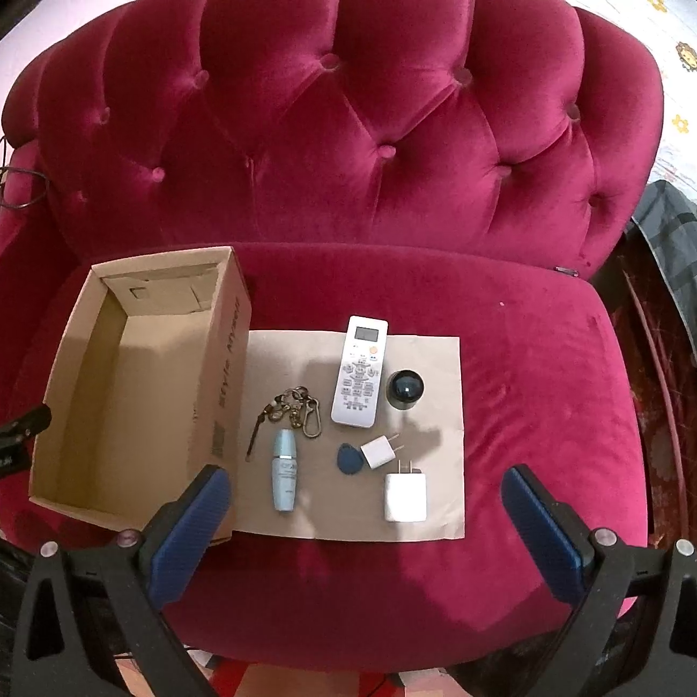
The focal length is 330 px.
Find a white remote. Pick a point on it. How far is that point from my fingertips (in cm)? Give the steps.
Where the fingertips would meet: at (371, 461), depth ≈ 12.9 cm
White remote: at (354, 402), depth ≈ 35.2 cm
Ahead = object depth - fingertip depth = 35.2 - 12.9 = 22.3 cm
Right of the fingertips ≈ -1.6 cm
Down from the fingertips ≈ -0.2 cm
Straight-line distance = √(ahead² + right² + down²) = √(22.3² + (-1.6)² + (-0.2)²) = 22.4 cm
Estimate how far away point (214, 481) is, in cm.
9.5
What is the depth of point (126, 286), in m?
0.340
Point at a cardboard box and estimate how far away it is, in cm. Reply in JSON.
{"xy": [146, 378], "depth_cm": 36.1}
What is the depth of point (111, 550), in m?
0.054
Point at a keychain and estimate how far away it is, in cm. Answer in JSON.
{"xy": [298, 412], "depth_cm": 35.9}
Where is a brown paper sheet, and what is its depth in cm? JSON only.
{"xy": [336, 506], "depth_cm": 32.4}
